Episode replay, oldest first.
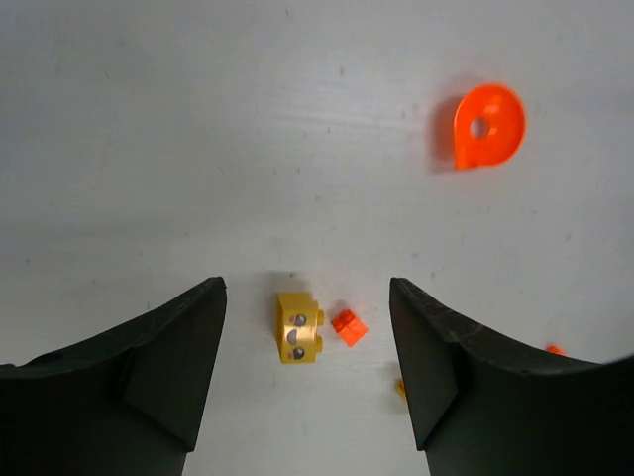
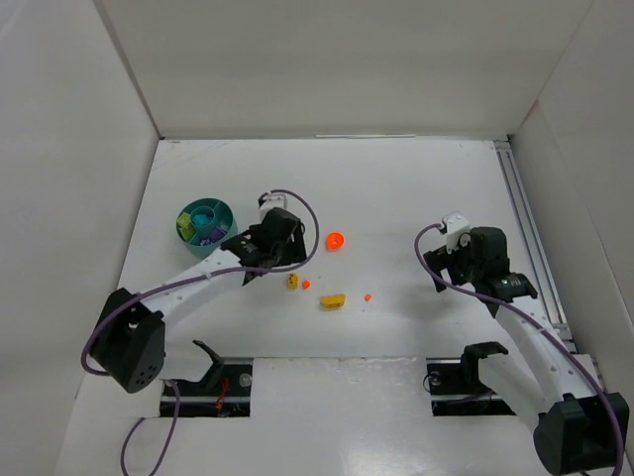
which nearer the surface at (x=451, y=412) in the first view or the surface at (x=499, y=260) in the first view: the surface at (x=451, y=412) in the first view
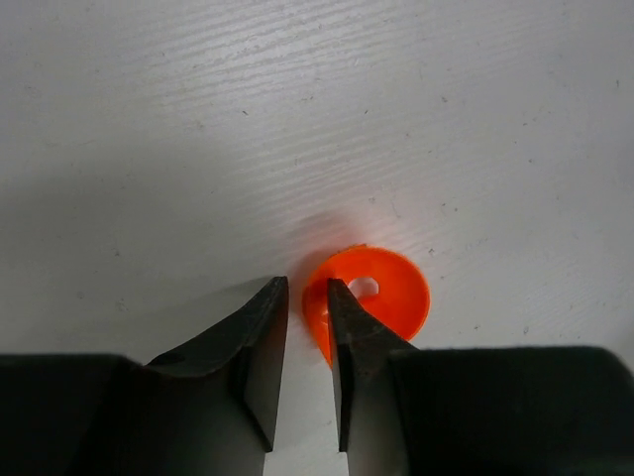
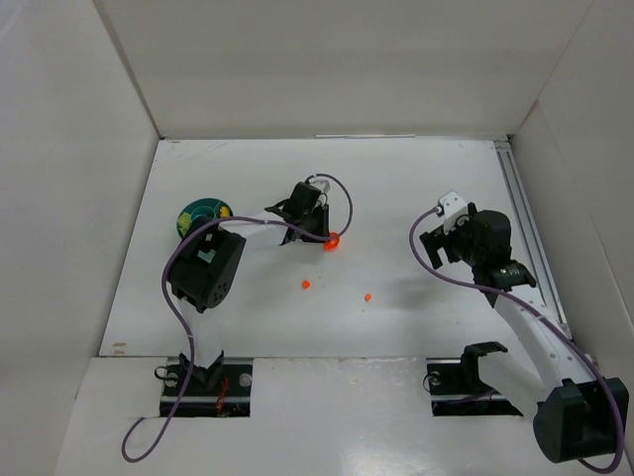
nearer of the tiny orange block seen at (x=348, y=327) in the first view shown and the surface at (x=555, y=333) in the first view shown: the tiny orange block seen at (x=348, y=327) in the first view shown
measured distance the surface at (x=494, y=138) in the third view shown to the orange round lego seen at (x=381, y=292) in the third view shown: 3.3 in
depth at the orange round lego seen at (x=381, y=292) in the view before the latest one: 6.5 in
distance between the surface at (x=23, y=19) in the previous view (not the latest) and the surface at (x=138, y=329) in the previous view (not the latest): 3.9 in
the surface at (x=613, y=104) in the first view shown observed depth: 10.3 in
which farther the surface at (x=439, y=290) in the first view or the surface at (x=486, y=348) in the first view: the surface at (x=439, y=290) in the first view
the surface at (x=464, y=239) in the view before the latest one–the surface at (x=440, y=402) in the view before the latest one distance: 6.1 in
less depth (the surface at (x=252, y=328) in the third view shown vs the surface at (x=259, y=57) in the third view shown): the surface at (x=252, y=328) in the third view shown
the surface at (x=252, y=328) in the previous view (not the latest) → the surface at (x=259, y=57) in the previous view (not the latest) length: 3.5 in
